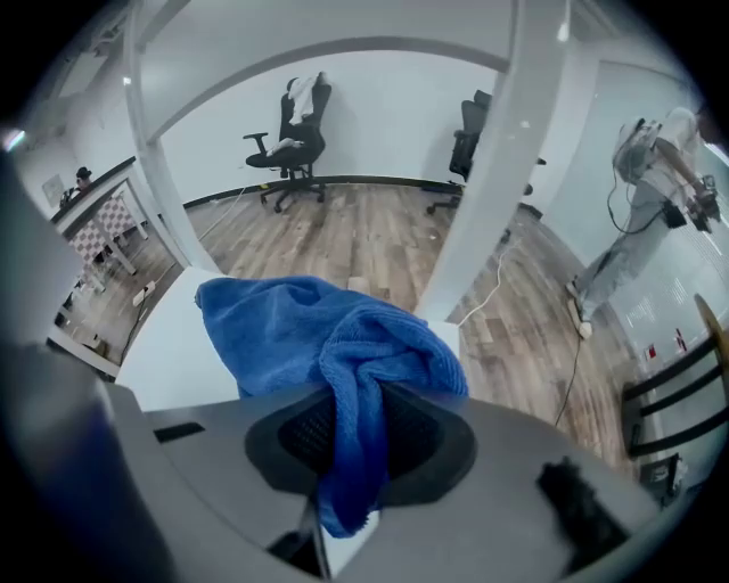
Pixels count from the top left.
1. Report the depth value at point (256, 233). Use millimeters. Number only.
1056
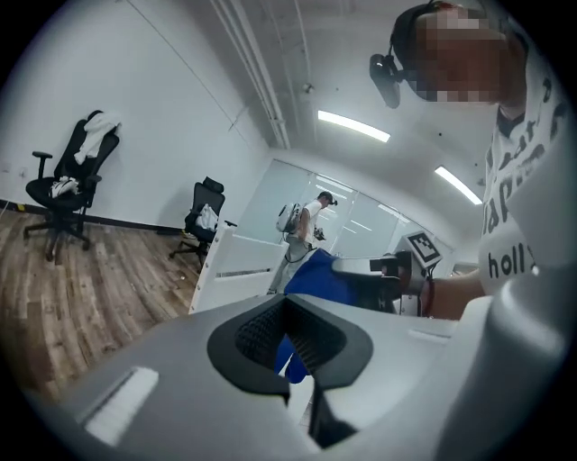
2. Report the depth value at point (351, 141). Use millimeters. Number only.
2850
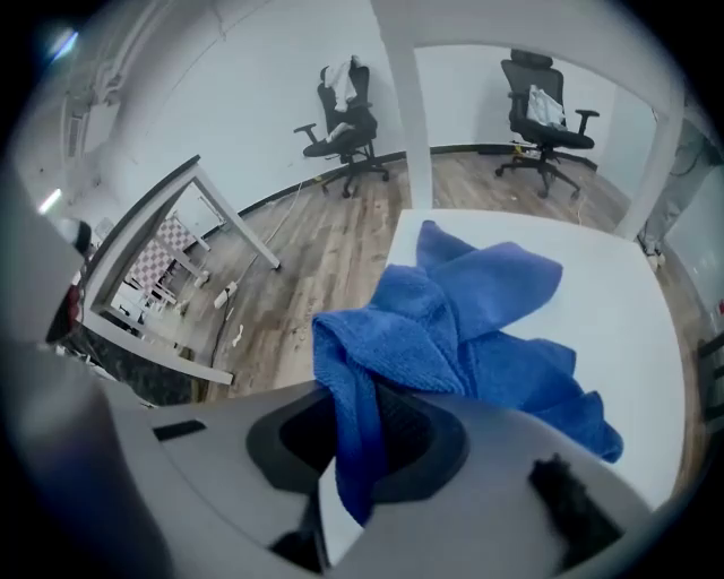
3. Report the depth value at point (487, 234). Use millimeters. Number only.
160
